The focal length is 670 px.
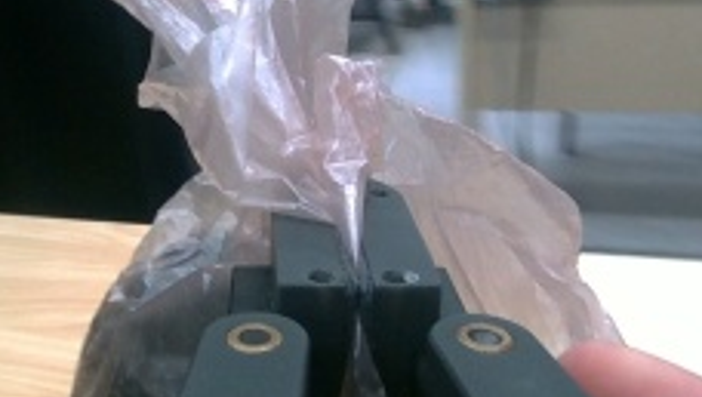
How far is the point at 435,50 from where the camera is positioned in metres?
3.239

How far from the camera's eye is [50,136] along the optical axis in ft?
4.544

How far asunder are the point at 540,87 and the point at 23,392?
1.354 metres

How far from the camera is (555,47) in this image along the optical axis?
147.0 centimetres

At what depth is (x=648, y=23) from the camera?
4.621 feet

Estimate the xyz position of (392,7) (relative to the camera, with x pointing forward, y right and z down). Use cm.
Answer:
(326.6, 19.0, -92.4)

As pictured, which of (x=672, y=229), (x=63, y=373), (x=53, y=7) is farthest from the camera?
(x=672, y=229)

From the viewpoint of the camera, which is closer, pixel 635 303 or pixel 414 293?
pixel 414 293

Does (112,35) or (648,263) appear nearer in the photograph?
(648,263)

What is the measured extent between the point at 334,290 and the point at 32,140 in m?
1.492

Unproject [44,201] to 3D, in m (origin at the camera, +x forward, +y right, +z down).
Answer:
(1.464, -0.703, 0.007)

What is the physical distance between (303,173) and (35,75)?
4.583 ft

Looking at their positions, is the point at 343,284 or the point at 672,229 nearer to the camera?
the point at 343,284

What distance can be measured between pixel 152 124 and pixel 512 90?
0.799 metres

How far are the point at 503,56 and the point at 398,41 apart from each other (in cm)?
193.0

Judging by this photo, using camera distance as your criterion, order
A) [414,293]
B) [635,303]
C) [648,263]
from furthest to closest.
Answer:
[648,263], [635,303], [414,293]

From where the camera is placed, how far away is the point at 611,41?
1.441 metres

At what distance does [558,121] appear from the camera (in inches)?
92.96

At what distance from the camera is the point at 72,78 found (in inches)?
51.37

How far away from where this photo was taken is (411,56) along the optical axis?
3173 mm

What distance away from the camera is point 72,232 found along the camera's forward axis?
52.3cm

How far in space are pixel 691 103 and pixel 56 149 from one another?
1347 mm

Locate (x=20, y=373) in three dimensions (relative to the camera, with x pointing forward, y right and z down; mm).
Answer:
(373, -194, 103)
